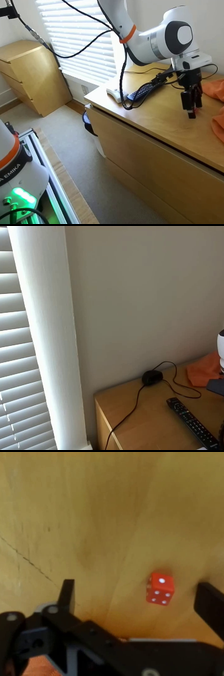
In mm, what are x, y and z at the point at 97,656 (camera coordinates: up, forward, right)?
(-32, 79, -5)

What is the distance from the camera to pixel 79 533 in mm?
151

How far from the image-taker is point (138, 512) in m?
0.137

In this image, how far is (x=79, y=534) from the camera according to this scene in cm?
15.1

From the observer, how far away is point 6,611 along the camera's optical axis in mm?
216

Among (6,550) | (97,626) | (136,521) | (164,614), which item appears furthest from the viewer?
(164,614)

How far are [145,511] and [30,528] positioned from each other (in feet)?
0.254

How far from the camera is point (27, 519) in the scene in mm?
148

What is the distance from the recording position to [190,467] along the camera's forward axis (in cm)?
11.8

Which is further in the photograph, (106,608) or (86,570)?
(106,608)

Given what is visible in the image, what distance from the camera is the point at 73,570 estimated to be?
172 mm

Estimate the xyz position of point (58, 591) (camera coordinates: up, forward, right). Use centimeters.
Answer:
(-2.3, 19.0, -4.5)

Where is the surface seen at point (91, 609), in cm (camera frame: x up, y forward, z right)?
(-3.9, 19.9, -1.8)

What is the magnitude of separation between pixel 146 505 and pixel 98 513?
29mm

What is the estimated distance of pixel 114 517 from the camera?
0.140 metres

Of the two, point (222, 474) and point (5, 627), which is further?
point (222, 474)

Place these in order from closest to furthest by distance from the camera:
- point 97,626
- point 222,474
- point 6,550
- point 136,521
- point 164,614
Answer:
point 97,626 → point 222,474 → point 136,521 → point 6,550 → point 164,614

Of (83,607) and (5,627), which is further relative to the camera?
(83,607)

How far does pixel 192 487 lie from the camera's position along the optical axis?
12.5 centimetres

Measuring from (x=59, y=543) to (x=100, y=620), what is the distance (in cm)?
8.7

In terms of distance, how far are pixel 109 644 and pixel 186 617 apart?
0.407 feet

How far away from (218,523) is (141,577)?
0.197 ft

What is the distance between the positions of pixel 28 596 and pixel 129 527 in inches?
4.47
